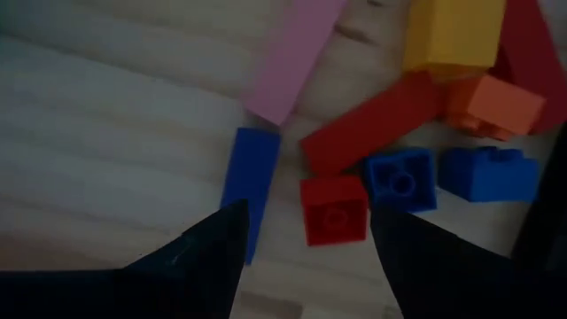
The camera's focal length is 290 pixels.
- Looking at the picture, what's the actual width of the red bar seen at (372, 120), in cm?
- 2.5 cm
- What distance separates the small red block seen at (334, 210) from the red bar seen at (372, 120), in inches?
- 2.1 in
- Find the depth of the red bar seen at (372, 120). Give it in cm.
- 15.5 cm
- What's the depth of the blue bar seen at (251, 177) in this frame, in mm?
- 159 mm
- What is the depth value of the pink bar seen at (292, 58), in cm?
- 14.9 cm
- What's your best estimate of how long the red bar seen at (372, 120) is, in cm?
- 8.0 cm
